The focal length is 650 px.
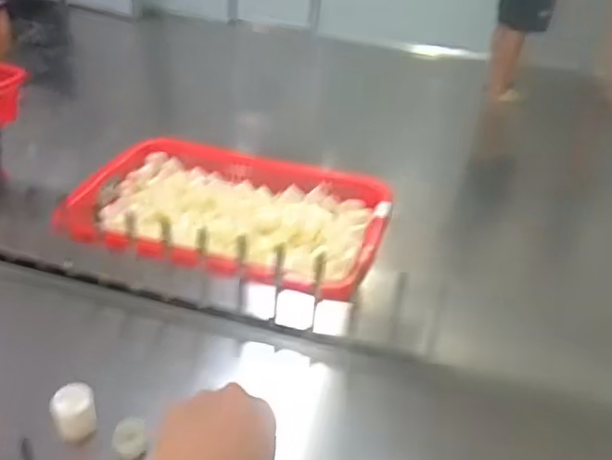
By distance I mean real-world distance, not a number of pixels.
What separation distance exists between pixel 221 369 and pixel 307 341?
120 millimetres

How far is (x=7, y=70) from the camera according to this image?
6.966 feet

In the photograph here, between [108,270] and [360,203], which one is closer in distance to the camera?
[108,270]

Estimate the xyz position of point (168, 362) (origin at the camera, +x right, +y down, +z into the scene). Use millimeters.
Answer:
(-187, 180, 882)

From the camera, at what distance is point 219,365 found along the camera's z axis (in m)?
0.867

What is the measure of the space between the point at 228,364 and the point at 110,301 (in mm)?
209

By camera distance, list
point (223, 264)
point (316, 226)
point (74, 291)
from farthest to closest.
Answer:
point (316, 226) > point (74, 291) > point (223, 264)

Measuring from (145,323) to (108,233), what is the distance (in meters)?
0.140

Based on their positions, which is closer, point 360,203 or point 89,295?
point 89,295

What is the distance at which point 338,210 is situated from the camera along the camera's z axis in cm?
120.1

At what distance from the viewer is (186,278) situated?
0.870 meters

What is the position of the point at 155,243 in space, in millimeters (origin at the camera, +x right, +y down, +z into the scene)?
(-201, 18, 865)

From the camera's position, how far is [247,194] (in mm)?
1240

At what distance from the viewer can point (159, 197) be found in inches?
47.48

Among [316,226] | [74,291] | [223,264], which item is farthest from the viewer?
[316,226]

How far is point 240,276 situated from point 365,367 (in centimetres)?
20.2

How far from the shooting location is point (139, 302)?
0.941 metres

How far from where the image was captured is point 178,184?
1233 mm

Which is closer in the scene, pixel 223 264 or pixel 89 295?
pixel 223 264

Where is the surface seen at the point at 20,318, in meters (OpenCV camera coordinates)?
(-0.398, 0.124, 0.900)

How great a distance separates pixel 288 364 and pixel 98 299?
11.63 inches

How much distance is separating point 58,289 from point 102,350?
0.386 feet

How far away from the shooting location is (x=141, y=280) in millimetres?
891
